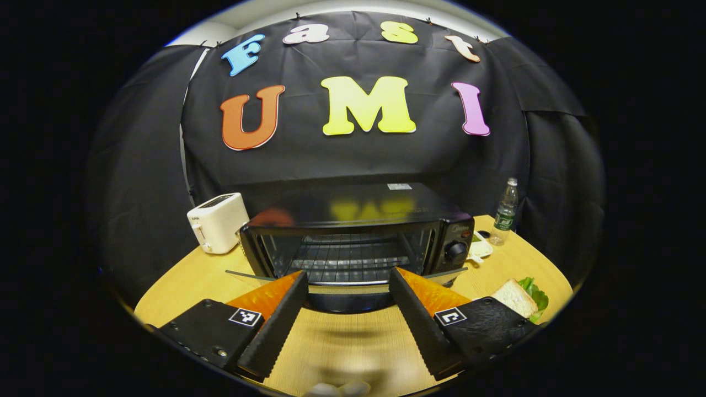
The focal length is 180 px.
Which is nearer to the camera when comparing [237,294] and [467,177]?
[237,294]

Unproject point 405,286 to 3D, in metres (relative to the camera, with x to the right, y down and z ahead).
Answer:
(0.040, 0.070, 0.110)

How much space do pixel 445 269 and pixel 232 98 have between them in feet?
3.077

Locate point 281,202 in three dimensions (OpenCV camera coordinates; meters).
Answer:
(-0.129, 0.000, 0.312)

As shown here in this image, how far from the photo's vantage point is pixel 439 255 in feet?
0.683

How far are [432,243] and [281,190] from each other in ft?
1.773

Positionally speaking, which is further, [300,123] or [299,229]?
[300,123]

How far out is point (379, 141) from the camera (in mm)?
561

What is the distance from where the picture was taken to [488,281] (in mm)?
254

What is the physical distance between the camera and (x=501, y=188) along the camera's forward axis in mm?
605

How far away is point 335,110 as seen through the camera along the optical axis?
1.758 feet

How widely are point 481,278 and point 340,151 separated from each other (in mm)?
581

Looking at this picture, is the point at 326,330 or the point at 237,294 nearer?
the point at 326,330

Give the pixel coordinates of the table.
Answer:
[353, 342]

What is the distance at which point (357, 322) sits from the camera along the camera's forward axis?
23.0cm

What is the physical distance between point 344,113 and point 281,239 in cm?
50.4

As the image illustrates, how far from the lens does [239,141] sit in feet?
1.809

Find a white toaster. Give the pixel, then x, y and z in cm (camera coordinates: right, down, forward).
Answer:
[218, 222], at (-36.7, 6.3, 38.6)

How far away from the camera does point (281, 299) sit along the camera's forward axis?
0.304 feet
